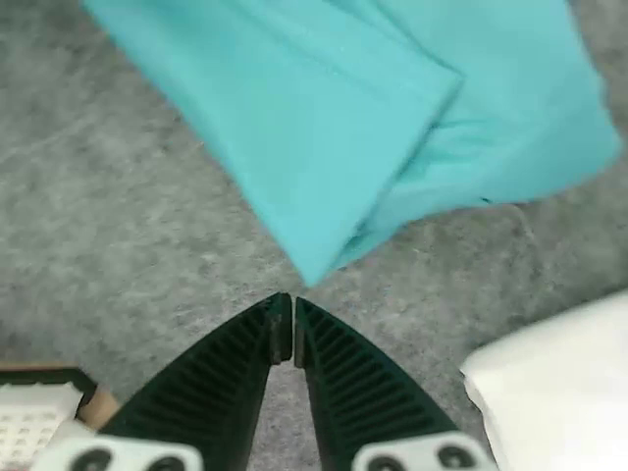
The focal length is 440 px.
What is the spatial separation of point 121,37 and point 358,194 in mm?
105

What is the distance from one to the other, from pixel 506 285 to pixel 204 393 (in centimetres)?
16.4

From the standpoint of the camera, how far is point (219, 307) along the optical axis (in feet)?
0.690

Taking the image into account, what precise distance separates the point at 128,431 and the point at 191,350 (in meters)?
0.027

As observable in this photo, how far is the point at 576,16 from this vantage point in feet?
0.542

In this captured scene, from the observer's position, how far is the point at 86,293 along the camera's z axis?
0.206m

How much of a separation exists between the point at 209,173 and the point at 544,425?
0.185 meters

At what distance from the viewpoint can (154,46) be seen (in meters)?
0.163

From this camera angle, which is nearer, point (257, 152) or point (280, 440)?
point (257, 152)

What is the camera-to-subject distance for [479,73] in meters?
0.171

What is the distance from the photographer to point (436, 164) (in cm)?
17.4

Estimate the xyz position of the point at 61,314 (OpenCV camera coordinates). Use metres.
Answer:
(-0.116, 0.039, 0.210)

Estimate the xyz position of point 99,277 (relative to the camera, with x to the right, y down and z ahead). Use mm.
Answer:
(-95, 21, 202)

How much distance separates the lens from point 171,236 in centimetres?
19.5

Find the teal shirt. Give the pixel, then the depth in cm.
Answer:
(324,118), 17.3 cm

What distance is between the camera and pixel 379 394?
0.092m

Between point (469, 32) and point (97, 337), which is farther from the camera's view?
point (97, 337)

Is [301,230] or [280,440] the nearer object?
[301,230]
